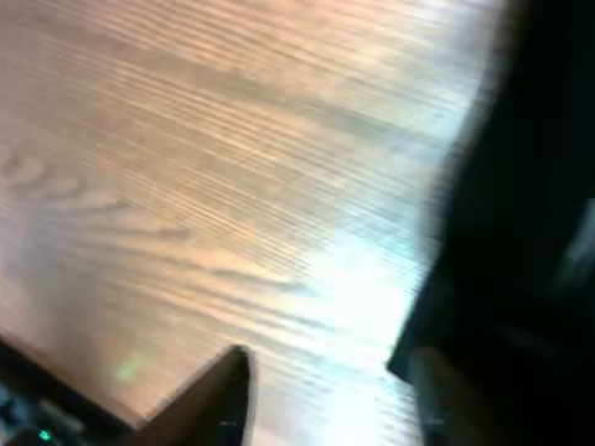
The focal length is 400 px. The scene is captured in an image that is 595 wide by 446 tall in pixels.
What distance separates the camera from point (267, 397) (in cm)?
25.1

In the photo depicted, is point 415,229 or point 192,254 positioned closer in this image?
point 415,229

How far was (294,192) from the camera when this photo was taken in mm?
193

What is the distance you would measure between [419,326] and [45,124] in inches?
9.86

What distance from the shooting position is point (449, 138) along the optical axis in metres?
0.151

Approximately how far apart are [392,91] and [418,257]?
0.234ft

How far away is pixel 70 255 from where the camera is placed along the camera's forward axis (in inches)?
11.69

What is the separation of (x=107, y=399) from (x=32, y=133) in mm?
216

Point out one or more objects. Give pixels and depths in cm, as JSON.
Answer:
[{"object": "wooden table", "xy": [186, 161], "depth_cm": 21.8}]

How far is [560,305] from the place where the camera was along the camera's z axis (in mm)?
146

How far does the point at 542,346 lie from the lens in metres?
0.154

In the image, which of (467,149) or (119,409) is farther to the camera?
(119,409)

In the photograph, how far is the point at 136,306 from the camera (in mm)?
281

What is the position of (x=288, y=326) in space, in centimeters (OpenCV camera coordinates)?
(-0.5, 5.7, 22.3)

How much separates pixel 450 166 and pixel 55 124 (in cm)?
23.4

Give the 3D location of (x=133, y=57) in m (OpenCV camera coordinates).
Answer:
(-0.083, -0.084, 0.211)

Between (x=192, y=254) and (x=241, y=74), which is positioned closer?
(x=241, y=74)

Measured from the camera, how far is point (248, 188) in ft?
0.672
